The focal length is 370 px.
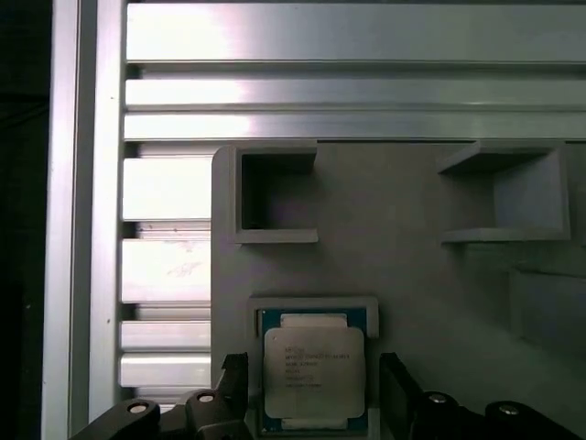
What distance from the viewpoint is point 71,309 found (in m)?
0.176

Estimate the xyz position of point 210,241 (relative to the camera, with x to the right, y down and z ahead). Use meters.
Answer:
(-0.038, 0.008, 0.173)

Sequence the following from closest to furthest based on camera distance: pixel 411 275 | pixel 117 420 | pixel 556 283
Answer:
pixel 117 420 < pixel 556 283 < pixel 411 275

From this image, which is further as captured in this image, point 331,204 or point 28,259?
point 28,259

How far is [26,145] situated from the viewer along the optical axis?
1.026m

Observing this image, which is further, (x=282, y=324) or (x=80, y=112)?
(x=80, y=112)

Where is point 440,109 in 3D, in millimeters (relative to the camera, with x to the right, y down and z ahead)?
(76, -58, 183)

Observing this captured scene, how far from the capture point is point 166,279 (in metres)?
0.177

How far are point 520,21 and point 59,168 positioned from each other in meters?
0.245

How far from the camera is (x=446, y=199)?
0.173 meters

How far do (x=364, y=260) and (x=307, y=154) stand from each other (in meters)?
0.062

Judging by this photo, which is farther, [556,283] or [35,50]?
[35,50]

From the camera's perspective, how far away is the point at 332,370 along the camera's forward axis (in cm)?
15.3

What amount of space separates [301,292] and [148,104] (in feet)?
0.397

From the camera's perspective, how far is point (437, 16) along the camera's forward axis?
0.185 metres

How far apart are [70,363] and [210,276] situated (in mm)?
80

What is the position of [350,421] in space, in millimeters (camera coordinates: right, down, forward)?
(25, 85, 155)

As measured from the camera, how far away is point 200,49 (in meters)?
0.183

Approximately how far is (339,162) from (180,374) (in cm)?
12.8

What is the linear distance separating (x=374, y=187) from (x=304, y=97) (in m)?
0.057

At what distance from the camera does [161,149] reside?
7.20 inches

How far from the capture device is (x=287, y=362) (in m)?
0.153

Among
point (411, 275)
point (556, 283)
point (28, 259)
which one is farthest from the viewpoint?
point (28, 259)
